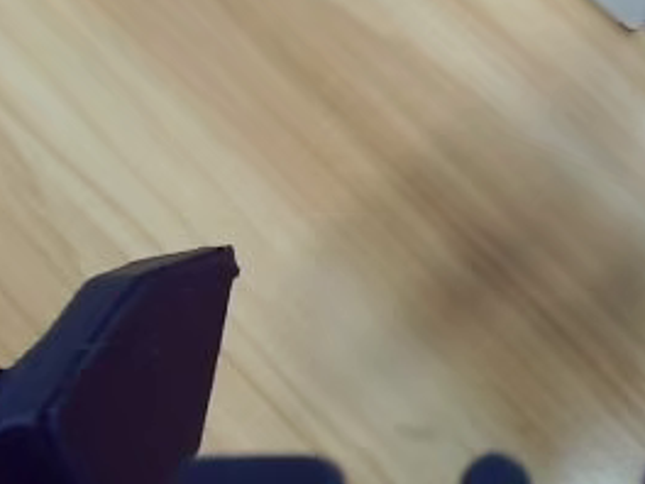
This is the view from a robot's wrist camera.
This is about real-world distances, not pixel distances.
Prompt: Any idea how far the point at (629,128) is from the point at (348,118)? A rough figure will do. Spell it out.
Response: ten centimetres

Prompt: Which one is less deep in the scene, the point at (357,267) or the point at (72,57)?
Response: the point at (357,267)

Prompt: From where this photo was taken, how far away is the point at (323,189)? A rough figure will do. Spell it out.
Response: twenty-seven centimetres

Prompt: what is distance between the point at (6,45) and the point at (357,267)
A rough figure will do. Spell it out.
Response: sixteen centimetres

